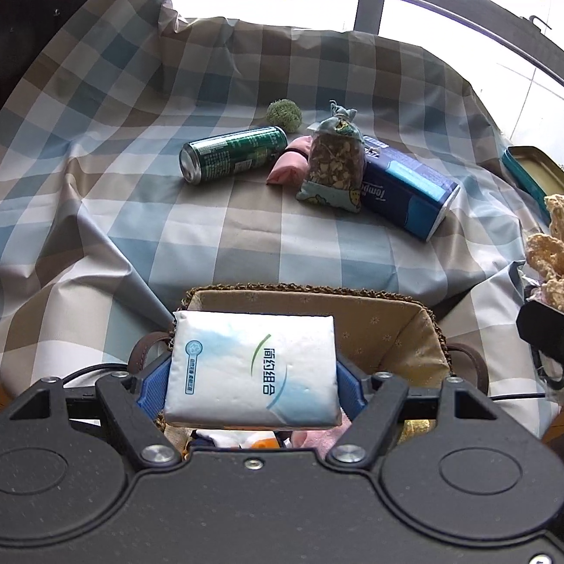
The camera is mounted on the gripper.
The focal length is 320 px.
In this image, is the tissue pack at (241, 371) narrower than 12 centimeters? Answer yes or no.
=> Yes
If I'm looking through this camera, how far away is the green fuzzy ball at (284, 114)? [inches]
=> About 19.4 inches from the camera.
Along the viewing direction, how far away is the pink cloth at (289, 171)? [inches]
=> About 15.1 inches from the camera.
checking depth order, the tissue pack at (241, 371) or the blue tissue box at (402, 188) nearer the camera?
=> That would be the tissue pack.
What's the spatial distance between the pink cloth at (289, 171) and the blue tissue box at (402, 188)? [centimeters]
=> Straight line: 14.0 centimeters.
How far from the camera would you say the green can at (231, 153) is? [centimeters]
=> I'd say 37.4 centimeters.
